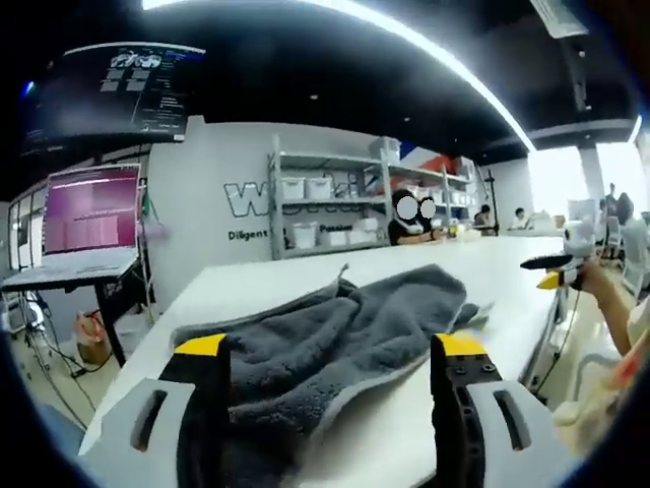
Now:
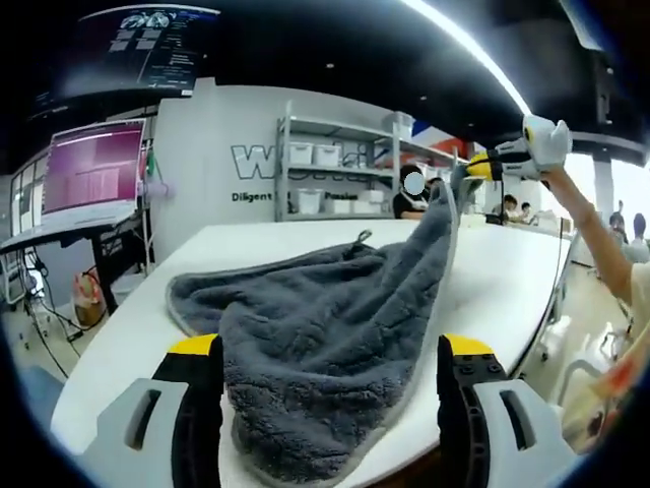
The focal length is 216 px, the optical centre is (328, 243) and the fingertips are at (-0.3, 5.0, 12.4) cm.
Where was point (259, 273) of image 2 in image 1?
[255, 321]
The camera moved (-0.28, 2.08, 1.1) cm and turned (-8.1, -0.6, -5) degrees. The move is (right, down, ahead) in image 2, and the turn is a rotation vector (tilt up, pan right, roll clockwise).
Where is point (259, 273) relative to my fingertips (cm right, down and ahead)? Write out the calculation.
Same point in image 1: (255, 321)
Lens distortion: small
With the camera's turn undone = (255, 321) rotated by (8.1, 0.6, 5) degrees = (255, 282)
Parallax in y = 282 - 273 = 9 px, too small to triangulate
Depth ~ 30.6 cm
Right of the camera ~ -10.2 cm
Down from the camera ~ 4.5 cm
From the fingertips = (right, down, depth) - fingertips = (-10.2, 4.5, 30.6) - (-0.3, 5.0, 12.4) = (-9.9, -0.5, 18.2) cm
Between the fingers? no
